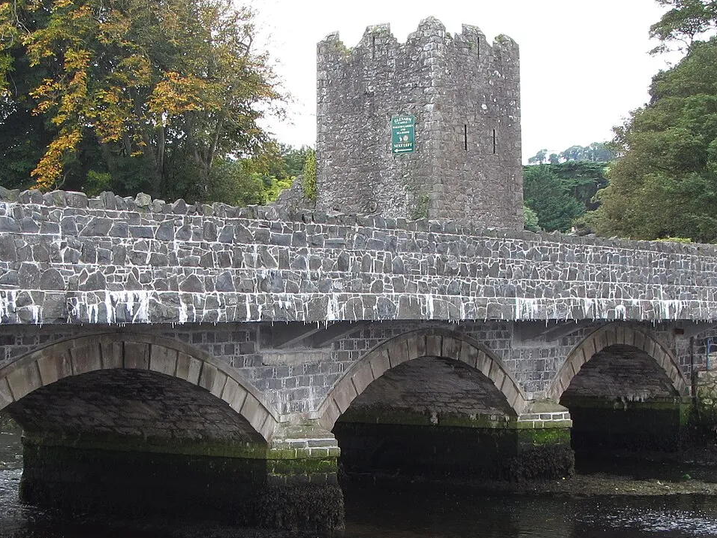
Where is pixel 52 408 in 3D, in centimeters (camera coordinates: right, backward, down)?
(-387, -1579, 176)

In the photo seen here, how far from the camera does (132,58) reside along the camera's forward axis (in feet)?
71.2

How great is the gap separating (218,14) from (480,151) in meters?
6.27

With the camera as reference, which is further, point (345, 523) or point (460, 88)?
point (460, 88)

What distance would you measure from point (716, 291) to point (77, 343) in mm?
13762

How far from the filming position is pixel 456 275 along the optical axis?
1590cm

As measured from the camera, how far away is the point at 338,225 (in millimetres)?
13986

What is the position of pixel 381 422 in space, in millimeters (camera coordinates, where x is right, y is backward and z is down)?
(380, -20518, 2506)

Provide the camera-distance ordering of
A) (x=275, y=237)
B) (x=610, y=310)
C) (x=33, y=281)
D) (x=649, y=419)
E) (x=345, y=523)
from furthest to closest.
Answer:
1. (x=649, y=419)
2. (x=610, y=310)
3. (x=345, y=523)
4. (x=275, y=237)
5. (x=33, y=281)

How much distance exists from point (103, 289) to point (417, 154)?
15.1m

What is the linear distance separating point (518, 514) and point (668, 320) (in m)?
5.20

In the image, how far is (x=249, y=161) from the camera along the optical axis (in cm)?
2591

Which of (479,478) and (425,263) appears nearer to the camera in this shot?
(425,263)

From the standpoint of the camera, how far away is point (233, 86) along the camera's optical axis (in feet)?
76.6

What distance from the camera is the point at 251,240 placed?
12.8 metres

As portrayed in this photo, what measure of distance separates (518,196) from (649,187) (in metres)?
8.27

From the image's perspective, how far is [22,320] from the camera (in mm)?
10428

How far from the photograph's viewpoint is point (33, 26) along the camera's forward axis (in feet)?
73.6

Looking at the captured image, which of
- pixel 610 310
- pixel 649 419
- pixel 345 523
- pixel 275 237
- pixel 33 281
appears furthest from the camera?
pixel 649 419

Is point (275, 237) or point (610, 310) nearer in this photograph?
point (275, 237)

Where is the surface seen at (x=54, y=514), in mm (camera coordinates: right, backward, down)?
(-3976, -16206, 3195)

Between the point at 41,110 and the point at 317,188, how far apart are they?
788 cm

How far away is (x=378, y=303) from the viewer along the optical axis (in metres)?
14.5
